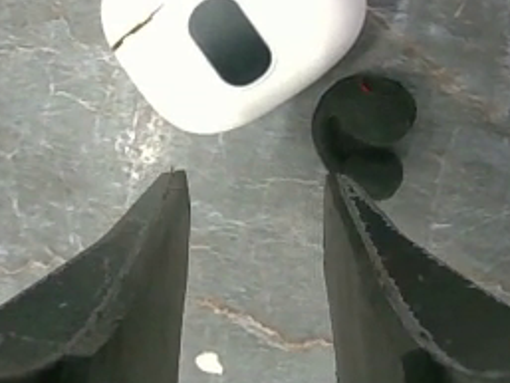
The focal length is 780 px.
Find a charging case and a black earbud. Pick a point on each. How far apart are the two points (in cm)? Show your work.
Charging case: at (237, 2), depth ≈ 15.3 cm
Black earbud: at (364, 114), depth ≈ 16.8 cm
Offset in the image plane ≈ 3.5 cm
Depth offset = 16.8 − 15.3 = 1.5 cm
Straight-line distance = √(offset in the image plane² + depth offset²) = √(3.5² + 1.5²) = 3.8 cm
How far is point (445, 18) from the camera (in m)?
0.166
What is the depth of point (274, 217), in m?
0.187
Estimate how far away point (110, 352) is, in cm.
7.3
